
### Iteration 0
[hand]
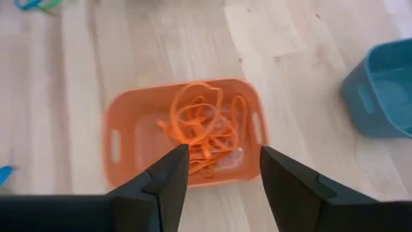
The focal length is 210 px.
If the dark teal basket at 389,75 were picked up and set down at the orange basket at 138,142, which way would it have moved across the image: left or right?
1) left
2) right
1)

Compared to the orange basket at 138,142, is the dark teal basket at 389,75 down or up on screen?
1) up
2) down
1)


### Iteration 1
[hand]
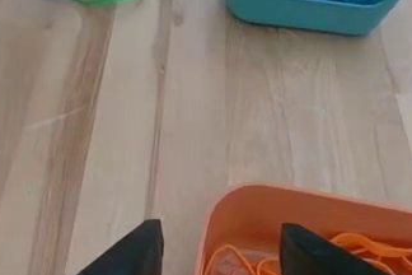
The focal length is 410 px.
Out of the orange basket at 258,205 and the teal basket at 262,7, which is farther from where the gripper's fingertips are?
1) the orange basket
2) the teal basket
2)


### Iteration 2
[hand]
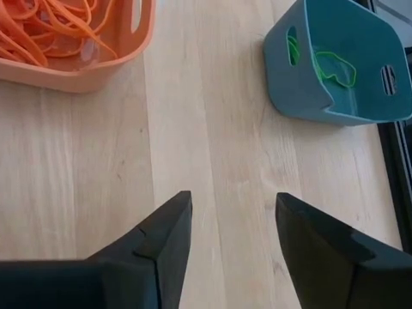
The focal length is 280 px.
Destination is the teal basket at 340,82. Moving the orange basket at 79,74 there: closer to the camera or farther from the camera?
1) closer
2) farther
2)

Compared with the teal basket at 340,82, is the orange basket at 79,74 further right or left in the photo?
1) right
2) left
2)

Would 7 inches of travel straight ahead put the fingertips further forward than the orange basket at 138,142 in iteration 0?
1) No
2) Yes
2)

